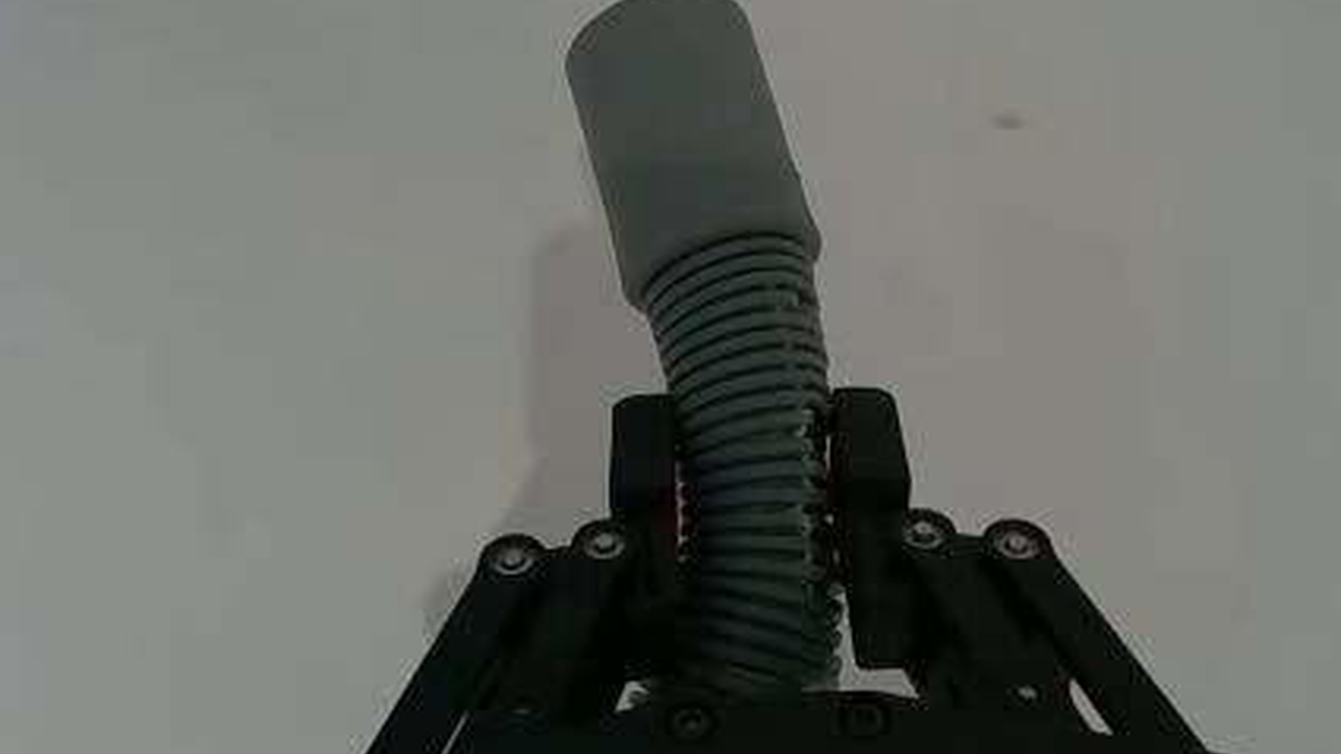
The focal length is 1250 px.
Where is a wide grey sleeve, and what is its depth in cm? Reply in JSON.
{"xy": [686, 134], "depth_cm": 16.7}
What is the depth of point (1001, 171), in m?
0.272
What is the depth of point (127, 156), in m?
0.251
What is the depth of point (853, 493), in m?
0.157
